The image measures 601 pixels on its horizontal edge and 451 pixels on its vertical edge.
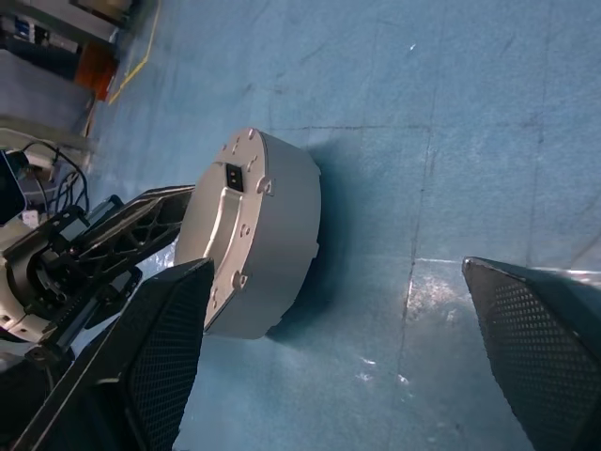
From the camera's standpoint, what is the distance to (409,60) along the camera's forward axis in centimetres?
14.7

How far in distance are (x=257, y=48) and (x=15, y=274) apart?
20.2cm

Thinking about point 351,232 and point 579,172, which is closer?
point 579,172

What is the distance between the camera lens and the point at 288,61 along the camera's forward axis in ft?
0.732

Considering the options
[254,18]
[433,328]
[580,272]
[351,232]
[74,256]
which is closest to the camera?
[580,272]

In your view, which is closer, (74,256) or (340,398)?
(340,398)

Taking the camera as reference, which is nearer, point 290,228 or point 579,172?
point 579,172

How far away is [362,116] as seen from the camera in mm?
163

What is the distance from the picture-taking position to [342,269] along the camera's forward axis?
153 mm

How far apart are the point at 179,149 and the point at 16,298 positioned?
0.202 meters

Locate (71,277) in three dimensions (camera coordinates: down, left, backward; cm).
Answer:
(2.7, 11.7, -19.3)

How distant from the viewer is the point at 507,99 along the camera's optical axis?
4.43 inches

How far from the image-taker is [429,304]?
0.391ft

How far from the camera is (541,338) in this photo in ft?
0.226

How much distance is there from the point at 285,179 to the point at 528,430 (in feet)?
0.343

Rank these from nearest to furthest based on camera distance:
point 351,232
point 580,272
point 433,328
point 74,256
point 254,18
1. point 580,272
2. point 433,328
3. point 351,232
4. point 74,256
5. point 254,18

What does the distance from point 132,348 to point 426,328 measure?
0.294 feet

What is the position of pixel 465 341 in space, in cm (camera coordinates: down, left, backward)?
(3.3, -4.9, -10.7)

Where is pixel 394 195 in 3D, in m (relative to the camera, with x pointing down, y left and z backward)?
(-0.012, -0.037, -0.139)

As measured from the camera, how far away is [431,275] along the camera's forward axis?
121mm

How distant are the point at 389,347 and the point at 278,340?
64 mm

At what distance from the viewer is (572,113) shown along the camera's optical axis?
9.8 cm
